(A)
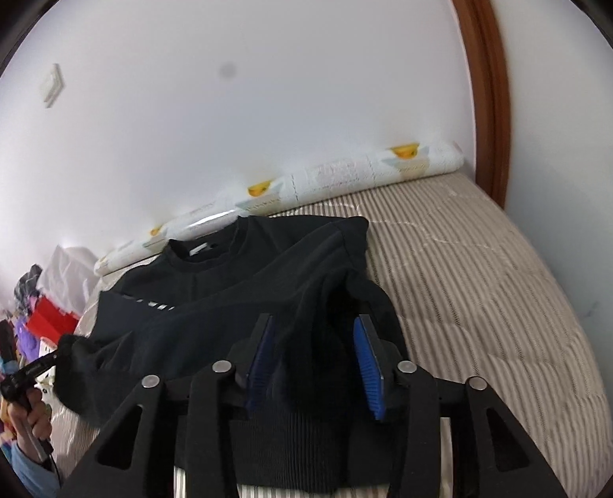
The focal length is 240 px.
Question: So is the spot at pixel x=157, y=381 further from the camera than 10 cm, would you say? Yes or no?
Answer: No

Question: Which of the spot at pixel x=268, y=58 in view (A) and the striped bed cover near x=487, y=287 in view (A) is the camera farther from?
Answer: The spot at pixel x=268, y=58 in view (A)

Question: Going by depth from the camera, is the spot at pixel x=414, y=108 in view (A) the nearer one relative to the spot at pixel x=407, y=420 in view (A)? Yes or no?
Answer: No

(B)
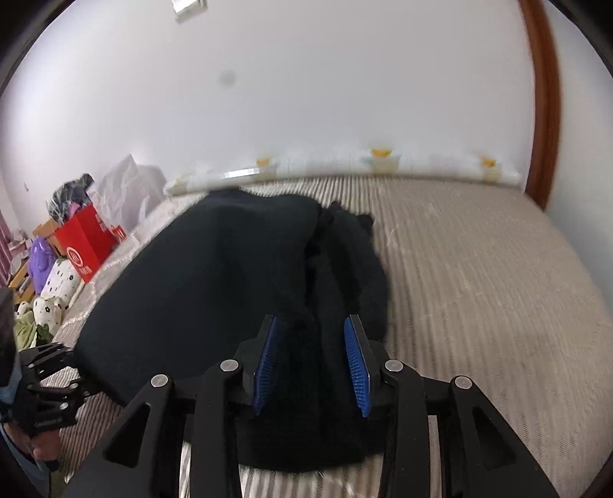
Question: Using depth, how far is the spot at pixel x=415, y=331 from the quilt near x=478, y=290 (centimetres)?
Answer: 9.4 cm

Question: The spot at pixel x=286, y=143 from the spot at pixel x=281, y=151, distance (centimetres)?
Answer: 2.1 cm

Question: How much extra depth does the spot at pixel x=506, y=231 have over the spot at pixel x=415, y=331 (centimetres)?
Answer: 7.5 cm

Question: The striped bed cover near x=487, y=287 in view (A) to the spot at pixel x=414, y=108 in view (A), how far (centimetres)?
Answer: 30.4 cm

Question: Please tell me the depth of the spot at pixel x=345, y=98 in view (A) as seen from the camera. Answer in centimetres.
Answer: 33.0 cm

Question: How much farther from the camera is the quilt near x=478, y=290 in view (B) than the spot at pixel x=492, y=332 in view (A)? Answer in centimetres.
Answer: 4.2 cm

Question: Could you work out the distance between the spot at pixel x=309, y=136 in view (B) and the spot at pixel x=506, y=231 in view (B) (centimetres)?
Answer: 40.8 cm

